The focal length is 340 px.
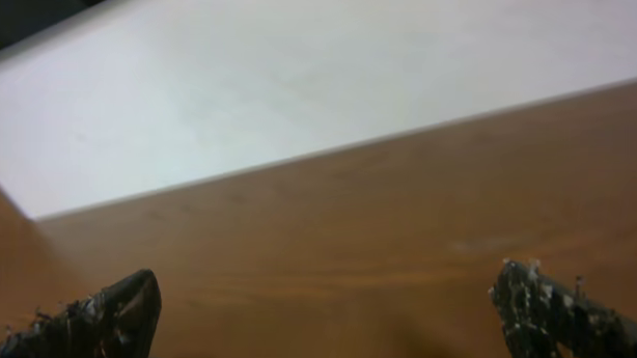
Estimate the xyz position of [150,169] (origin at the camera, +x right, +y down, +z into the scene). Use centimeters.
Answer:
(-37.7, -2.1, 75.6)

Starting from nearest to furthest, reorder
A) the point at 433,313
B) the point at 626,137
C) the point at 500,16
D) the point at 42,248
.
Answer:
1. the point at 433,313
2. the point at 626,137
3. the point at 500,16
4. the point at 42,248

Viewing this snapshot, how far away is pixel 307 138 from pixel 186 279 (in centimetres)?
32.9

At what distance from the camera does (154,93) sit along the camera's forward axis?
2.163ft

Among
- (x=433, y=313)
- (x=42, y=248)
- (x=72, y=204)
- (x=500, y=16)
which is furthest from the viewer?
(x=72, y=204)

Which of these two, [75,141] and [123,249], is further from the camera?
[75,141]

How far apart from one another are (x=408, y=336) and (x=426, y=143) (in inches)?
13.66

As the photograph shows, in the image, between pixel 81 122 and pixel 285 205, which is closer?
pixel 285 205

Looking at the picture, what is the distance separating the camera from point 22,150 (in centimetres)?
80.7

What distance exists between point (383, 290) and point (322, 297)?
0.06 m

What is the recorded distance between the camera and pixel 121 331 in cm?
8.0

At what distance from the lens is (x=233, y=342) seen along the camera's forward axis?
12.89 inches

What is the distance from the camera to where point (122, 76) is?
2.142ft

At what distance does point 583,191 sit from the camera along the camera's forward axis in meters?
0.35

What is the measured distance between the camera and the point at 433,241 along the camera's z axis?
0.36 meters

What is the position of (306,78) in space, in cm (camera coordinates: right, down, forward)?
(-2.1, -17.6, 58.7)

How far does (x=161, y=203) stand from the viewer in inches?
27.51

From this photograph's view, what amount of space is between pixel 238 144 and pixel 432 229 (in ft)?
1.44

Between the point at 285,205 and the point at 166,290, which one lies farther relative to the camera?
the point at 285,205

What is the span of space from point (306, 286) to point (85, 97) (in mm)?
644

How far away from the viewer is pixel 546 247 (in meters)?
0.30

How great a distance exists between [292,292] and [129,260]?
1.066 ft

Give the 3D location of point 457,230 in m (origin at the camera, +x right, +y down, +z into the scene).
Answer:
(0.149, 0.056, 0.360)
